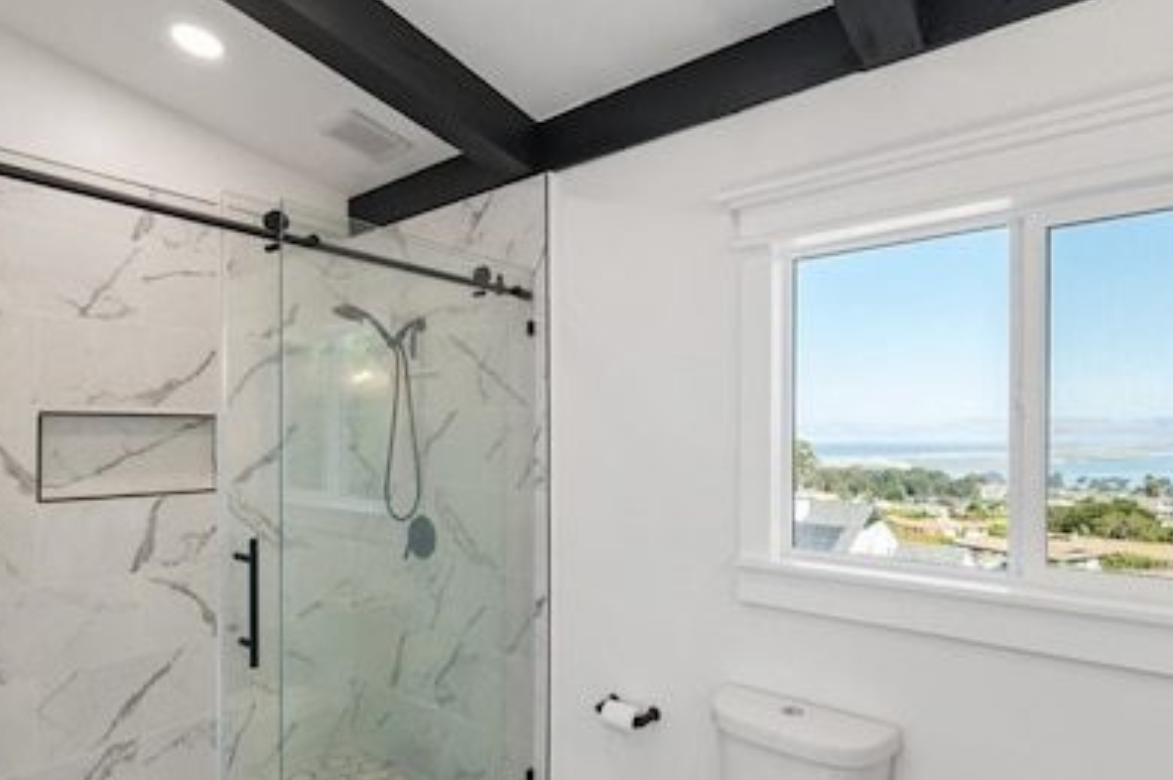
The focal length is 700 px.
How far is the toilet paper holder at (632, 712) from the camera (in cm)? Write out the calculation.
Opposite edges: (596, 702), (658, 722)
Physical size ≈ 18.2 cm
Size in the image = √((658 − 596)² + (722 − 702)²) = 65 px
Distance = focal length × physical size / size in the image = 700 × 18.2 / 65 = 196.0 cm
